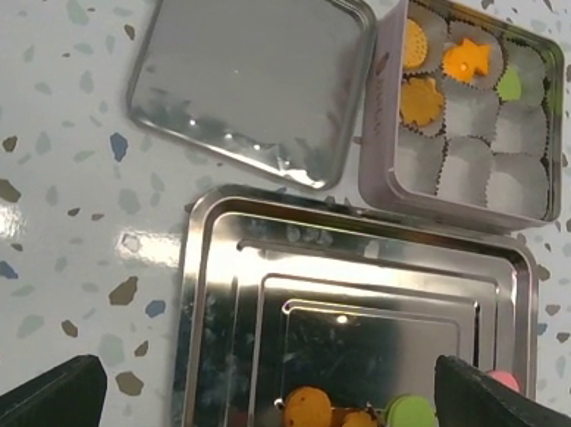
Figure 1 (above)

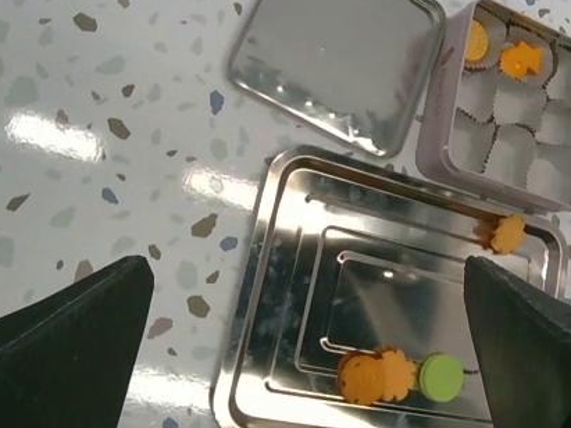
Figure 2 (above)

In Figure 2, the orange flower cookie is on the right.
